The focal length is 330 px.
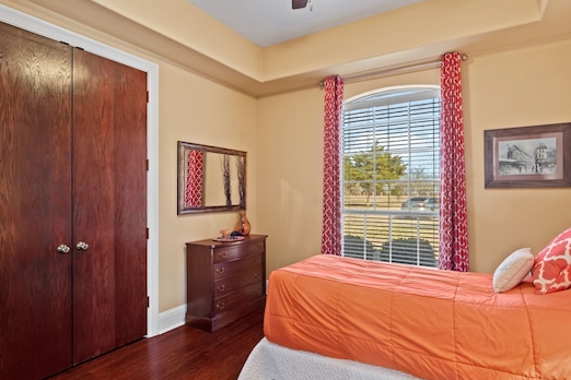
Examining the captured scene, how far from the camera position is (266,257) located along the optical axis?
4.49m

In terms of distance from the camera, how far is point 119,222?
3.01 meters

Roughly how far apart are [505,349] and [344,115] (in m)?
3.06

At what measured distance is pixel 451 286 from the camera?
208 cm

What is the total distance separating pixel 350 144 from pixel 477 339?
2746 mm

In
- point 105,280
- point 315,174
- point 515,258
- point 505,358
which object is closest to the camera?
point 505,358

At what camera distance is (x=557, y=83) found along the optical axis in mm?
2875

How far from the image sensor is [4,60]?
232 cm

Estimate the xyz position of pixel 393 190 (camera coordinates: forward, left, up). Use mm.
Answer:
(3736, -1232, -8)

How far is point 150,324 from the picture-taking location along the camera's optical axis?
10.6 ft

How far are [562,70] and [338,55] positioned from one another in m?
2.04

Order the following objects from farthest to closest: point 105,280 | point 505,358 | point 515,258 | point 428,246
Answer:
point 428,246 → point 105,280 → point 515,258 → point 505,358

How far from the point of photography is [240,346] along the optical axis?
2.98m

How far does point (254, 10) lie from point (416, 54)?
5.41ft

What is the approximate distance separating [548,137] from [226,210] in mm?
3399

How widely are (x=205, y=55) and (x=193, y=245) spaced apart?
6.43 ft

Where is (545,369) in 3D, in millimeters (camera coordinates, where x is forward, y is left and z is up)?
(1446, -1178, -816)

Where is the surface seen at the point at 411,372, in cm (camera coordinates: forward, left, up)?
(177, -69, -100)

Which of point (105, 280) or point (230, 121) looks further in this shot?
point (230, 121)

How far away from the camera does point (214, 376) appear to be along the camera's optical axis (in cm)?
250

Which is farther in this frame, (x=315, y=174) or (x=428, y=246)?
(x=315, y=174)

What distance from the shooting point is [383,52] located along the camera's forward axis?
3280 millimetres

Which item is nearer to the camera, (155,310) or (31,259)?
(31,259)
